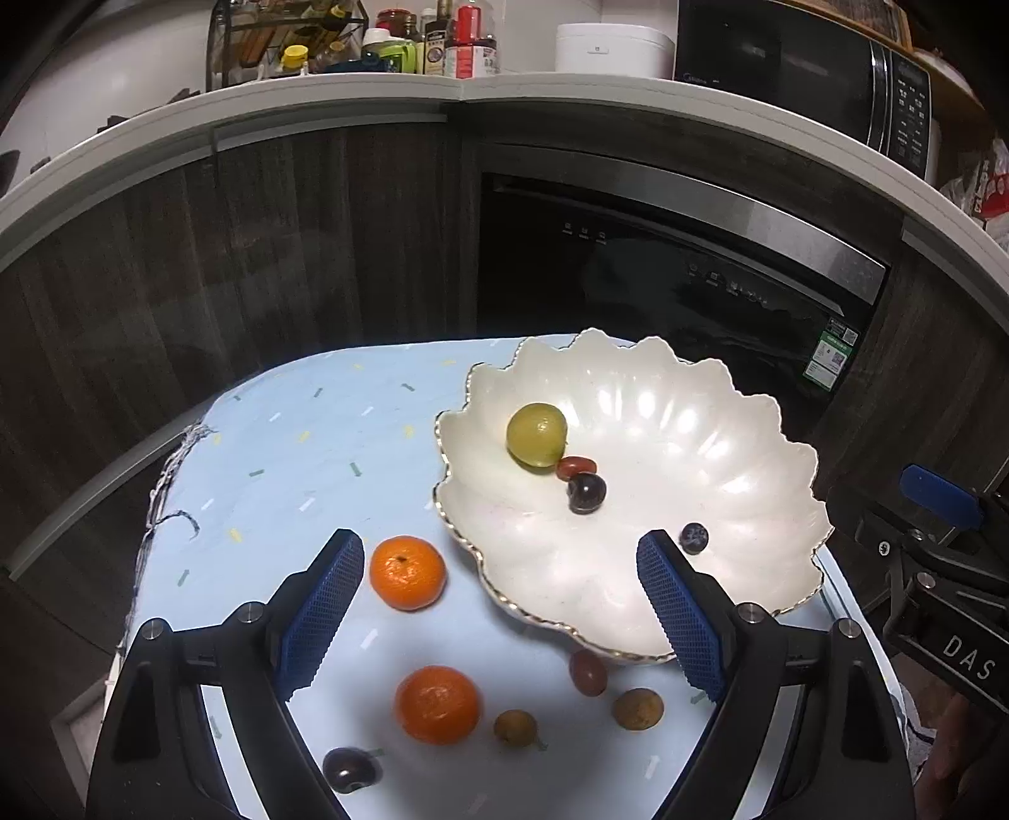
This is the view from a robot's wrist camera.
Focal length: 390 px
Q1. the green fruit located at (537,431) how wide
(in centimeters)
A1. Roughly 4.3 centimeters

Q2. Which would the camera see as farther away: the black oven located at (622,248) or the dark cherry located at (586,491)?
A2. The black oven

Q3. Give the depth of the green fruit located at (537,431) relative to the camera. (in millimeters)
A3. Roughly 274 millimeters

